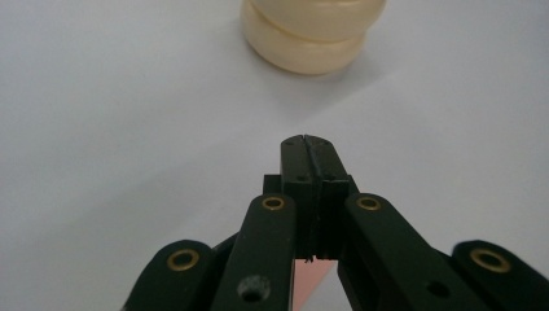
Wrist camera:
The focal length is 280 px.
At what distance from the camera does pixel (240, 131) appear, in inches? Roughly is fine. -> 8
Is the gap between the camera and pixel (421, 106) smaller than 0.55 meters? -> yes
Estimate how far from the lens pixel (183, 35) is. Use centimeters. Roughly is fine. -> 23
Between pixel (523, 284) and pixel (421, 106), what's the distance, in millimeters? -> 207
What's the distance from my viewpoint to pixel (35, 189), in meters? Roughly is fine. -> 0.15
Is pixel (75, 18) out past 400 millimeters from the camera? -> no
